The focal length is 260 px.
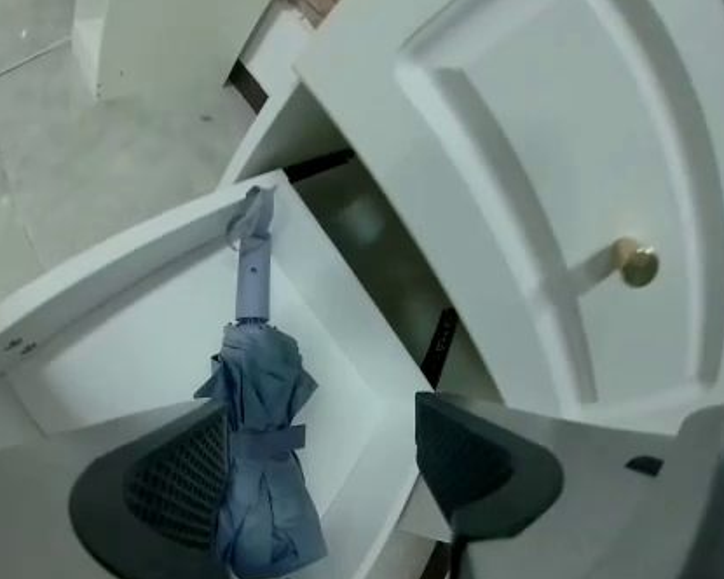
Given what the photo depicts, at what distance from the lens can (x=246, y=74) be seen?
717mm

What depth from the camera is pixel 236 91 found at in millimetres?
792

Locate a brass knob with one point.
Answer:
(634, 262)

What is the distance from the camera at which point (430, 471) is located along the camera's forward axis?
0.08m

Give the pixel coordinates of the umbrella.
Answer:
(259, 445)

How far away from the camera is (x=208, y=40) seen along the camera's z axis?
501 millimetres

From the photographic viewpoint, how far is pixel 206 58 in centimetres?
56.0

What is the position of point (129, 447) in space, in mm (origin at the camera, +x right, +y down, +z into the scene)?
(-50, 37, 41)

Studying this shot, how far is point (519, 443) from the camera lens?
0.162ft

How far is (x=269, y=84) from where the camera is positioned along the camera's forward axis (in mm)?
721

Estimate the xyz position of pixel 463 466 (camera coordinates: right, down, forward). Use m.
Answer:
(0.028, 0.047, 0.063)

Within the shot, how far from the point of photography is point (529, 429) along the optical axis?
0.05 meters
